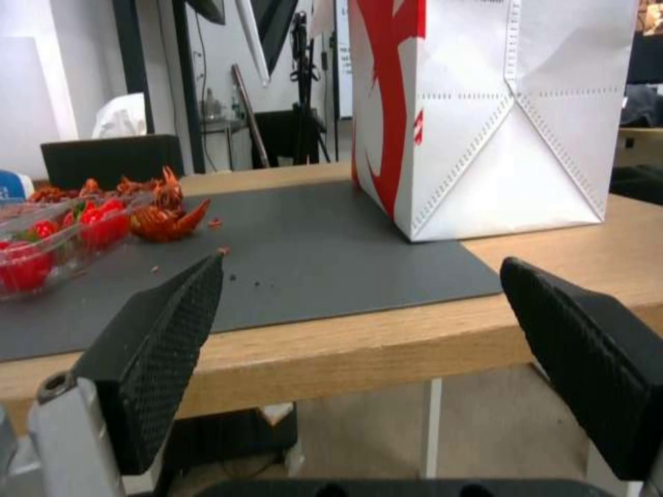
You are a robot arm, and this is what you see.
the point at (x=453, y=328) range from camera: 19.1 cm
the point at (x=457, y=176) depth from viewpoint: 29.4 cm
farther from lens, the point at (x=36, y=178) or the point at (x=222, y=81): The point at (x=222, y=81)
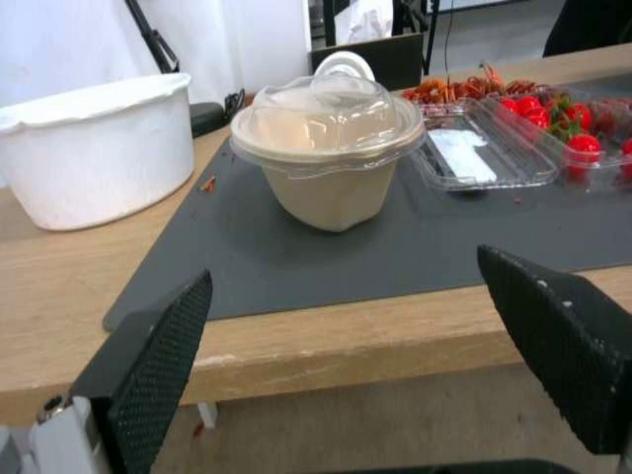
the point at (x=243, y=436) range from camera: 100.9 cm
the point at (x=223, y=317) depth from viewpoint: 21.7 cm
farther from lens, the point at (x=362, y=451) or the point at (x=562, y=50): The point at (x=562, y=50)
